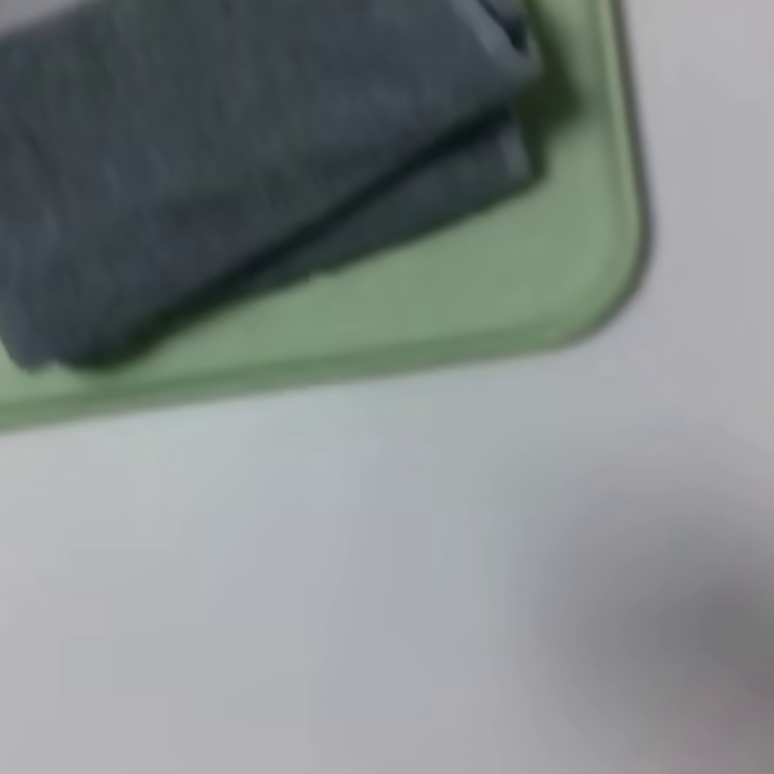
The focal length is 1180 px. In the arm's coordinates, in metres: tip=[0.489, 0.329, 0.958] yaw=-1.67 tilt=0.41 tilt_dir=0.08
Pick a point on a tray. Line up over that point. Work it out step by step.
Tray: pixel (272, 344)
Spot straight below the gripper: (390, 458)
Error right in the image ≈ -0.035 m
Error up in the image ≈ 0.035 m
Image right, in the arm's axes = (cos(yaw), sin(yaw)) = (cos(-1.67), sin(-1.67)) = (-0.099, -0.995)
Image up, in the arm's axes = (-sin(yaw), cos(yaw)) = (0.995, -0.099)
Move = error right × image right + error up × image up = -0.035 × (-0.099, -0.995) + 0.035 × (0.995, -0.099) = (0.038, 0.031) m
Goal = tip + move = (0.489, 0.329) + (0.038, 0.031) = (0.527, 0.360) m
Length of the move = √(0.038² + 0.031²) = 0.049 m
Lined up to begin with (within 0.02 m)? 0.049 ≥ 0.02, so no
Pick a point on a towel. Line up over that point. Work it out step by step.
Towel: pixel (214, 141)
Spot straight below the gripper: (390, 458)
Error right in the image ≈ -0.044 m
Error up in the image ≈ 0.087 m
Image right, in the arm's axes = (cos(yaw), sin(yaw)) = (cos(-1.67), sin(-1.67)) = (-0.099, -0.995)
Image up, in the arm's axes = (-sin(yaw), cos(yaw)) = (0.995, -0.099)
Move = error right × image right + error up × image up = -0.044 × (-0.099, -0.995) + 0.087 × (0.995, -0.099) = (0.091, 0.035) m
Goal = tip + move = (0.489, 0.329) + (0.091, 0.035) = (0.580, 0.364) m
Length of the move = √(0.091² + 0.035²) = 0.097 m
Lined up to begin with (within 0.02 m)? 0.097 ≥ 0.02, so no
